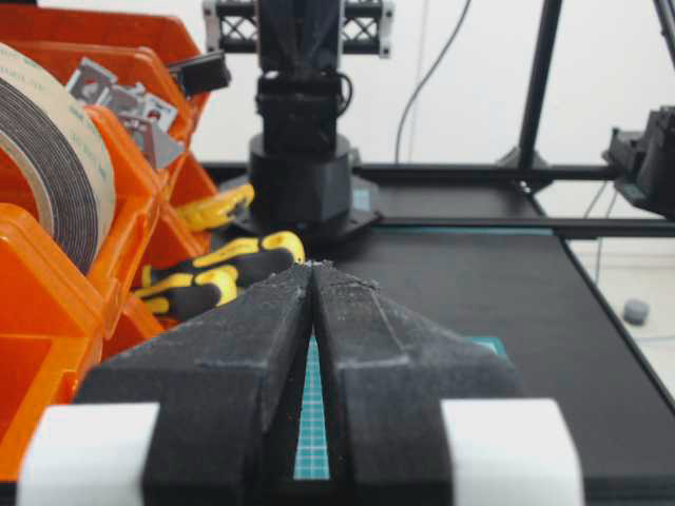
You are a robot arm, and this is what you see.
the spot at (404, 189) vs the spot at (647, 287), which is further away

spot at (647, 287)

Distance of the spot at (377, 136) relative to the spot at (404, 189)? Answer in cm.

146.1

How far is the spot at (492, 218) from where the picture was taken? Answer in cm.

89.7

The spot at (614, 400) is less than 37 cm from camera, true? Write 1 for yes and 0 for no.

0

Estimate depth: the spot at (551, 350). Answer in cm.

65.3

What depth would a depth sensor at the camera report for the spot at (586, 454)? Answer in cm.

53.2

